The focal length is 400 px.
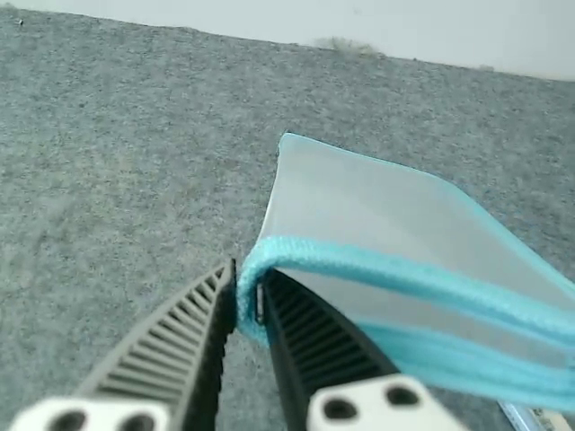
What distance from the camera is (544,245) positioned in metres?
0.303

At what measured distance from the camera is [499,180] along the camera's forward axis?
0.340 metres

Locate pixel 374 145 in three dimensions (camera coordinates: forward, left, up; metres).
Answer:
(0.362, -0.078, 0.065)

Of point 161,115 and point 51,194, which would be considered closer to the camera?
point 51,194

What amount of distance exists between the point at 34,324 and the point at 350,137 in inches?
10.88

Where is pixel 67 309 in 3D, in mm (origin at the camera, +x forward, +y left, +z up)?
(242, 130, -54)

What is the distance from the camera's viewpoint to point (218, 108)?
0.378 meters

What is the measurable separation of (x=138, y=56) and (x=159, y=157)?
0.156 m

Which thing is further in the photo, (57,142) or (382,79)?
(382,79)

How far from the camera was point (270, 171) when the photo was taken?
32.9cm

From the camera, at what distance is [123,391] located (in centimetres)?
7.9

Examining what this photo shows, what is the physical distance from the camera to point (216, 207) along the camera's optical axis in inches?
11.81

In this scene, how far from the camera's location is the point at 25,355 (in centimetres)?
22.3

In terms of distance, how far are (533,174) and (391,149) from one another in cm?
12.1

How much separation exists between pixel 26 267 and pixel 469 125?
0.383 meters

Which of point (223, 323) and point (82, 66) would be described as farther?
point (82, 66)

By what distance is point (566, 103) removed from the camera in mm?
425

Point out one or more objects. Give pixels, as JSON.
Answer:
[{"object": "pouch", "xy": [385, 216]}]
